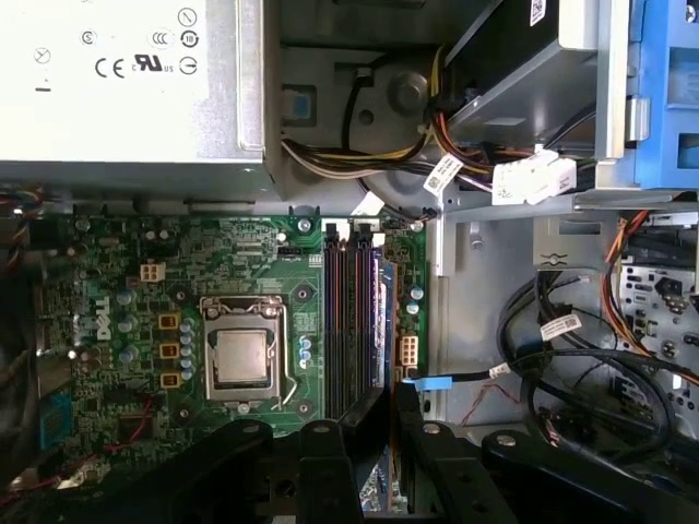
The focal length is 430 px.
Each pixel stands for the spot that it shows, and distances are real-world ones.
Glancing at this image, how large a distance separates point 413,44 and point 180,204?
0.18 meters

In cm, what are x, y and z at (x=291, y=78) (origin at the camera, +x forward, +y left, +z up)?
(27.4, 3.8, 12.0)

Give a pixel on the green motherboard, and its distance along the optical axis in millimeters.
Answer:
[220, 263], 269 millimeters

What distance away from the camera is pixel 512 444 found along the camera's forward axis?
10.5cm

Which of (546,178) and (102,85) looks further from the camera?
(546,178)

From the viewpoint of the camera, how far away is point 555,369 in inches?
12.40

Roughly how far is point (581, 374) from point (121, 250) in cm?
33.1

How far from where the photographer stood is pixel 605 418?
0.29m

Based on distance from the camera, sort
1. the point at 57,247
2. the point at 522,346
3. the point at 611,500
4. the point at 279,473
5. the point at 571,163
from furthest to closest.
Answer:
the point at 522,346 > the point at 57,247 > the point at 571,163 > the point at 279,473 > the point at 611,500

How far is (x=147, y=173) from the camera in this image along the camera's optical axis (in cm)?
14.8

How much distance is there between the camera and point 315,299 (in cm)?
27.8

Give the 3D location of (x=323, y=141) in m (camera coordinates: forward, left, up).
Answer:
(0.279, 0.017, 0.081)

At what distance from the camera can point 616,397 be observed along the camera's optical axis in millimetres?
320

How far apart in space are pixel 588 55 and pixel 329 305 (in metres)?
0.19

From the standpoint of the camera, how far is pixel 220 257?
0.27 m

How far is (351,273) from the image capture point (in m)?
0.27

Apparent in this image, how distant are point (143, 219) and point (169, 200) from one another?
0.02 meters

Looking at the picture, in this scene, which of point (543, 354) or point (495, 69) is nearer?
point (495, 69)
